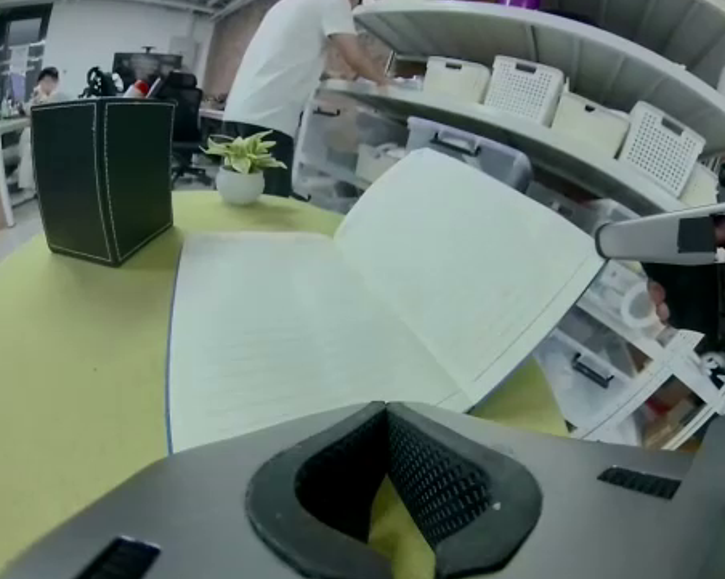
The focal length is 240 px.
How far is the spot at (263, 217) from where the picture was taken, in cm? 27.8 cm.
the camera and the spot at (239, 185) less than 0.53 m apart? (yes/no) Yes.
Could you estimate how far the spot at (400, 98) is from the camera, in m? 0.837 m.
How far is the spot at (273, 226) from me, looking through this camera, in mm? 266 mm.
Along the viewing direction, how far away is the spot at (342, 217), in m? 0.365 m.
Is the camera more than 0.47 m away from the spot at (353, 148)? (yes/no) Yes.
